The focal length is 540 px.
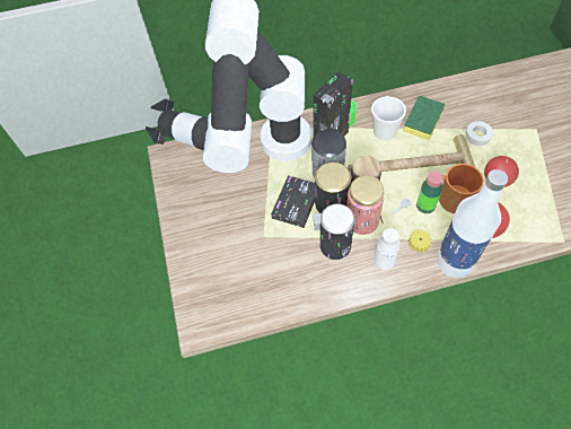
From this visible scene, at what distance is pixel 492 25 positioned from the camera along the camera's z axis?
2.620 m

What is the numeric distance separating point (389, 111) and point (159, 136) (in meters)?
0.533

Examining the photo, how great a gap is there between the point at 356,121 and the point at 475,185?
327mm

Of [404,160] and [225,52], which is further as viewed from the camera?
[404,160]

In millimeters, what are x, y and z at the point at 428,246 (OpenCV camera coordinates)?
(295, 66, 1113)

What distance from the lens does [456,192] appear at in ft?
3.608

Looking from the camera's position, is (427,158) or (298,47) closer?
(427,158)

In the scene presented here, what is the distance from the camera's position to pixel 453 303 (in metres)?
1.913

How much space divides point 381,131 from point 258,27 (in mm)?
1670

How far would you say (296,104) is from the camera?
3.607 ft

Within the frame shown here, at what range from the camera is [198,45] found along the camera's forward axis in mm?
2644

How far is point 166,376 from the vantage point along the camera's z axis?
1.828 metres

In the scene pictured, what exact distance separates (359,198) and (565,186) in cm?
49.5

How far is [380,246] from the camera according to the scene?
104.3 cm

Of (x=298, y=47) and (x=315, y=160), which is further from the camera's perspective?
(x=298, y=47)

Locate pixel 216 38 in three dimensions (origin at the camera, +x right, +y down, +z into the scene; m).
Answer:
(-0.124, -0.313, 0.958)

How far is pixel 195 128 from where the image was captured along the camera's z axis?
1.104m
